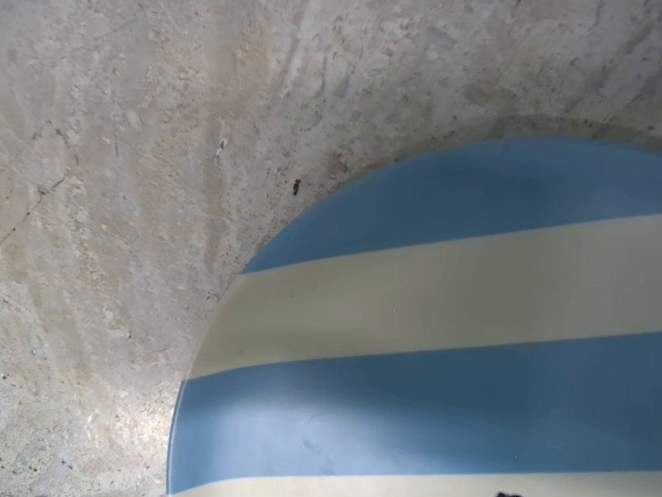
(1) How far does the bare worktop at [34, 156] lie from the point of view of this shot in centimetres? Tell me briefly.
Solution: Around 14.4 centimetres.
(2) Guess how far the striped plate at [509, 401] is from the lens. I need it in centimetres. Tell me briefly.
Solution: About 12.8 centimetres from the camera.
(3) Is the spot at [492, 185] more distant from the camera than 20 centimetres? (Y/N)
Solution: N
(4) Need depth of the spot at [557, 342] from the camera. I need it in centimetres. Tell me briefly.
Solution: Its depth is about 12.6 centimetres.
